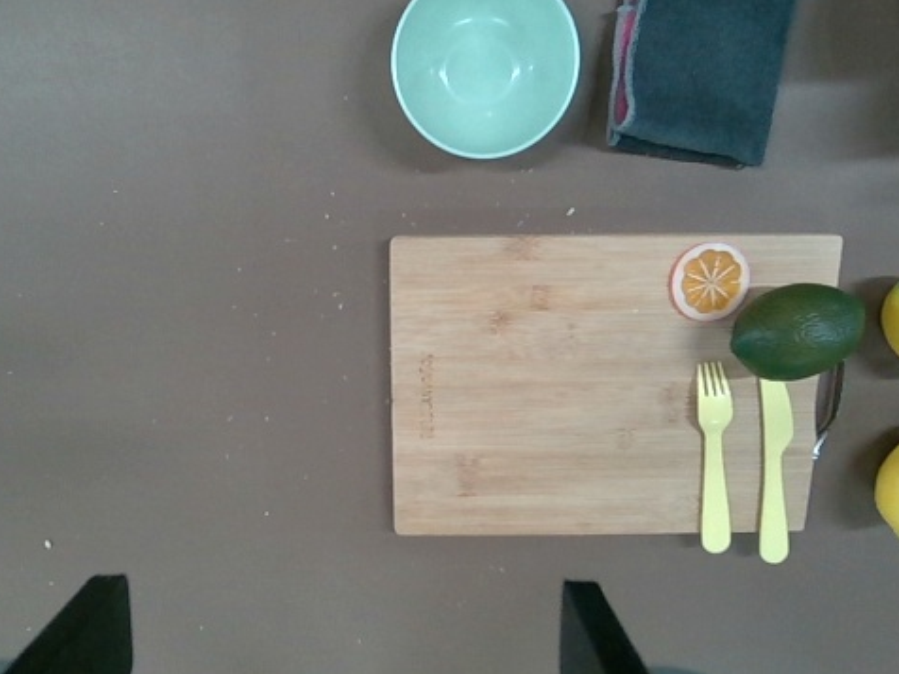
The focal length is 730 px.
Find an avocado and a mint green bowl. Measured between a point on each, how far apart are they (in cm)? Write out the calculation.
Avocado: at (794, 333), depth ≈ 48.4 cm
Mint green bowl: at (486, 50), depth ≈ 50.0 cm
Offset across the image ≈ 28.1 cm
Depth offset = 50.0 − 48.4 = 1.6 cm
Distance = √(offset across the image² + depth offset²) = √(28.1² + 1.6²) = 28.1 cm
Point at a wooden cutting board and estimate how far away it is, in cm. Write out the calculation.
Pixel: (544, 355)
Edges: (615, 236), (615, 533)
Size in pixels = 533 − 236 = 297 px
True size ≈ 23.6 cm
Depth = focal length × true size / size in pixels = 730 × 23.6 / 297 = 58.0 cm
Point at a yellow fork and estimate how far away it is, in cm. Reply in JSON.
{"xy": [709, 376], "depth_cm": 54.5}
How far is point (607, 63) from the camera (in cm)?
51.3
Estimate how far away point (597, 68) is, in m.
0.51
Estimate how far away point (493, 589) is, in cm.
61.2
